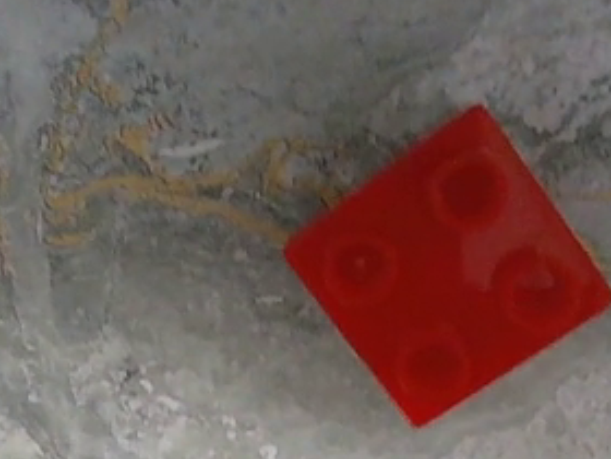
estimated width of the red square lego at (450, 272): 31 millimeters
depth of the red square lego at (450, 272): 110 millimeters
